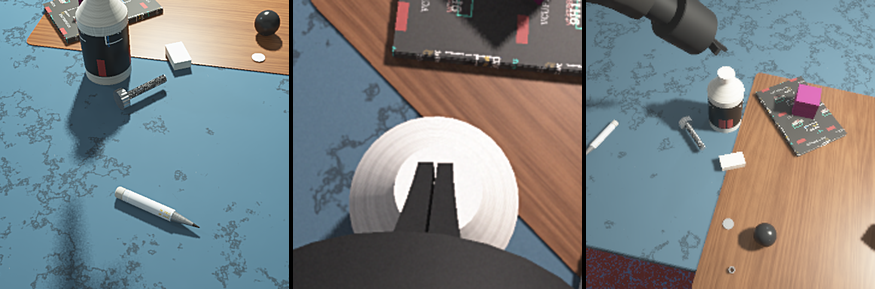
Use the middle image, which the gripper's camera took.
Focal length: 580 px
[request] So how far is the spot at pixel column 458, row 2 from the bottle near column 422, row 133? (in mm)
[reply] 143 mm
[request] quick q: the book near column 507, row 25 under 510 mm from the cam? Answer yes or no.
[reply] yes
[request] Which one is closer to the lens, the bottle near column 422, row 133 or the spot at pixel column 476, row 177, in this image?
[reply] the spot at pixel column 476, row 177
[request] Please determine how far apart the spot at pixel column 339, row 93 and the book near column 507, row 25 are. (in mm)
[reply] 110 mm
